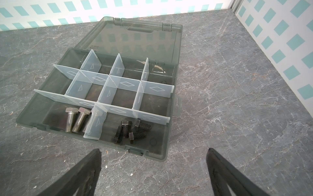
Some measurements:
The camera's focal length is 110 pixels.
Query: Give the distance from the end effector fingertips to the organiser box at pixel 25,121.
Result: 28.6 cm, roughly.
